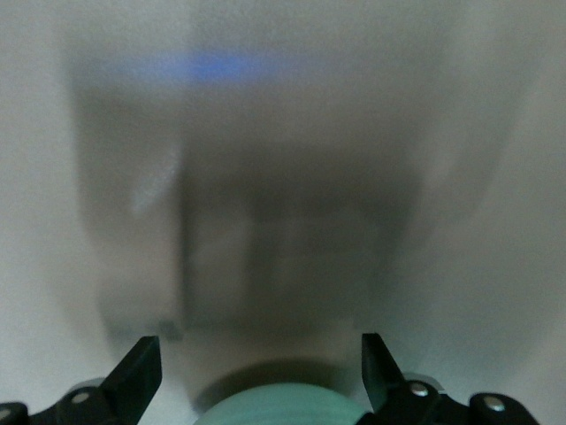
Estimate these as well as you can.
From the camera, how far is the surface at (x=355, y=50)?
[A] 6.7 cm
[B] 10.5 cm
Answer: B
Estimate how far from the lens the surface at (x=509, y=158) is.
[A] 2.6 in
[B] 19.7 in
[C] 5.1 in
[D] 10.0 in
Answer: C
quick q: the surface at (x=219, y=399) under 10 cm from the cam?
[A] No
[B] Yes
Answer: A
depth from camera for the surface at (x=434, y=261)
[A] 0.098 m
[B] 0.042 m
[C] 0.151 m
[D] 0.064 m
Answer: C
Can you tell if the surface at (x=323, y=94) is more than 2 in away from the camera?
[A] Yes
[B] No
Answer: A
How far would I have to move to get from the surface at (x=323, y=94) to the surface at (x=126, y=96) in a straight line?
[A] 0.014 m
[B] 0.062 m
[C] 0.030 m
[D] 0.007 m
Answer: B
